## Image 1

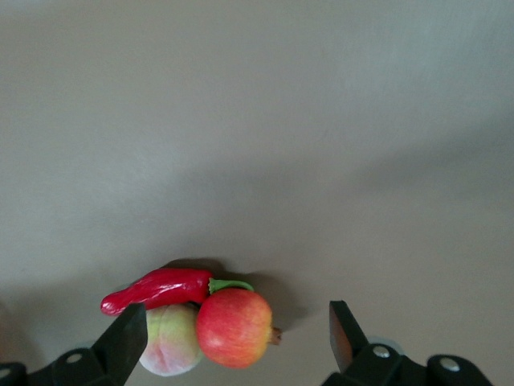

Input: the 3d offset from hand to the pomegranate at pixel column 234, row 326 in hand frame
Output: 1.1 cm left / 7.9 cm down / 11.9 cm forward.
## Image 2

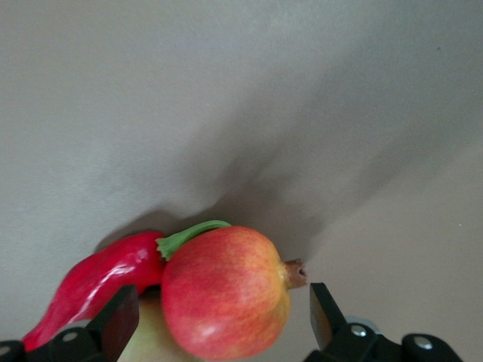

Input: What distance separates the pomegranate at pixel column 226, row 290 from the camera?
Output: 14.9 cm.
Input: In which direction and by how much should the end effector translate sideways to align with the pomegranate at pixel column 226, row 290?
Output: 0.2 cm right.
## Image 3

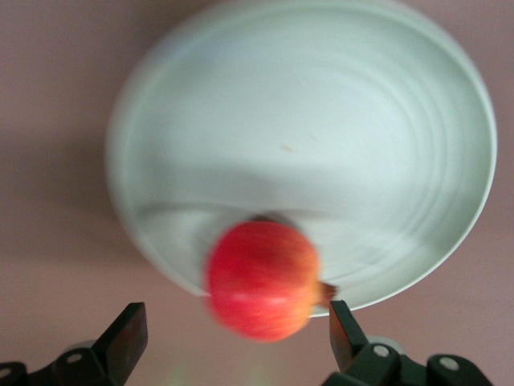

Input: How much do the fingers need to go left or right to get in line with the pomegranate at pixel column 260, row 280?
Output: 1.2 cm right.
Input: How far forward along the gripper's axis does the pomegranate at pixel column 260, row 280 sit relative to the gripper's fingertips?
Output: 1.5 cm.
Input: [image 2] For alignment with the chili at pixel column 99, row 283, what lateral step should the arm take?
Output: 7.8 cm left.
